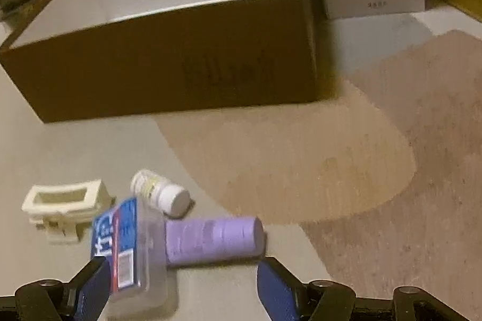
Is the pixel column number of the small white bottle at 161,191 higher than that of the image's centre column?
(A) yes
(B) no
B
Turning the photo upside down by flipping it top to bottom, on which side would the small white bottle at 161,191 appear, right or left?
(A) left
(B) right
A
